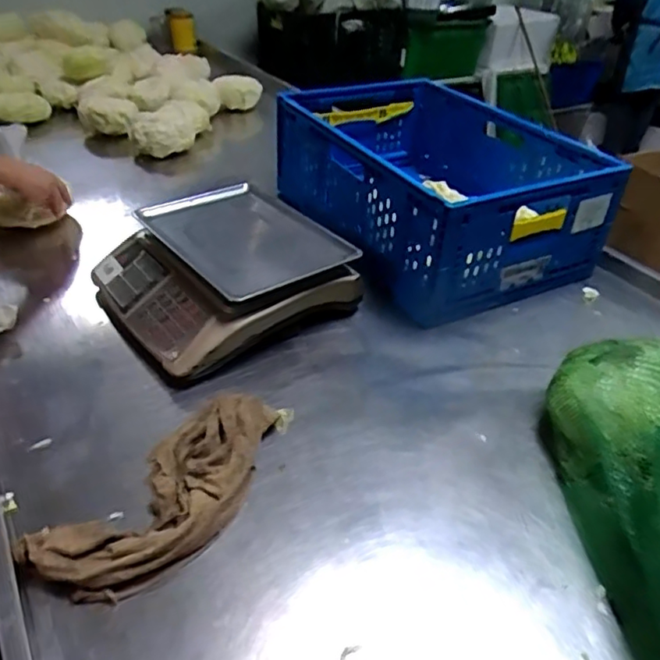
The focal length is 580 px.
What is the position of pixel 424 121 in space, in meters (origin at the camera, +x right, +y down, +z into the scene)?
(0.230, -0.512, 1.415)

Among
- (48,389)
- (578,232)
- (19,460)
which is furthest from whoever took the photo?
(578,232)

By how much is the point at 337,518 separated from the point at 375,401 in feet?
0.659

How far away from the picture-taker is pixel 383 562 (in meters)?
0.609

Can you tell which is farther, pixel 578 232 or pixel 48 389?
pixel 578 232

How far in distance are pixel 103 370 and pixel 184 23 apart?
5.741 feet

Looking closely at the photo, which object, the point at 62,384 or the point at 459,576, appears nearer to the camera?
the point at 459,576

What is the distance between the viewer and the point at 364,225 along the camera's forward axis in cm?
106.2

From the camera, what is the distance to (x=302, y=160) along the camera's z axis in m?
1.252

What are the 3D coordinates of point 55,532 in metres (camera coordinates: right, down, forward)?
(-0.279, 0.206, 0.586)

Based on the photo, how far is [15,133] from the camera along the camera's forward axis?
1.017 m

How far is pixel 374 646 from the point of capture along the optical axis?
1.752ft

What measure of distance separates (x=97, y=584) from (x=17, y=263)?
0.790 metres

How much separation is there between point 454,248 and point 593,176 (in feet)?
0.961

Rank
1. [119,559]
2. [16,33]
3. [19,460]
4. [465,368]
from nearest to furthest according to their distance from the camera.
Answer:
[119,559] < [19,460] < [465,368] < [16,33]

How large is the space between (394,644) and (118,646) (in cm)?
25.5

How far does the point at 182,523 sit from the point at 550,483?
0.435m

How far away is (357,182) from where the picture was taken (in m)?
1.058

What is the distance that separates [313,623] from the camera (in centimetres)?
54.9

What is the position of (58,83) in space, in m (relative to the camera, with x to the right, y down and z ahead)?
(-0.720, -0.655, 1.532)

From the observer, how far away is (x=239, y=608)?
563 millimetres

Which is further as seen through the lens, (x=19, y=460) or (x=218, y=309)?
(x=218, y=309)

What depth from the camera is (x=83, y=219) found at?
1259 millimetres
